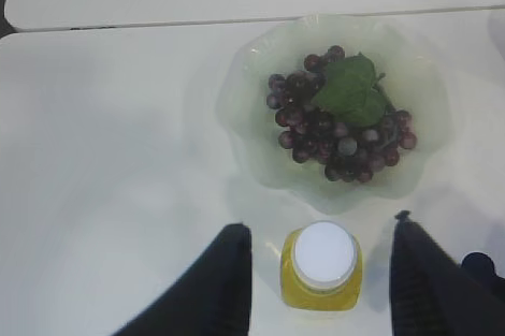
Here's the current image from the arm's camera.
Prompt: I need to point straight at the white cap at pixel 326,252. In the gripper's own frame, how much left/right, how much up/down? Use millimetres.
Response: Shift 6 millimetres right and 119 millimetres down.

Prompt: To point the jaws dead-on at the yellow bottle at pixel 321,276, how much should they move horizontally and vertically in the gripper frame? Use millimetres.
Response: Go 3 millimetres right and 129 millimetres down.

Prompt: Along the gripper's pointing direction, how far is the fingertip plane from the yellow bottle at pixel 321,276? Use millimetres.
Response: Looks like 165 millimetres.

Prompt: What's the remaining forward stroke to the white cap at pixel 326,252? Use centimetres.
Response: That'd be 17 centimetres.

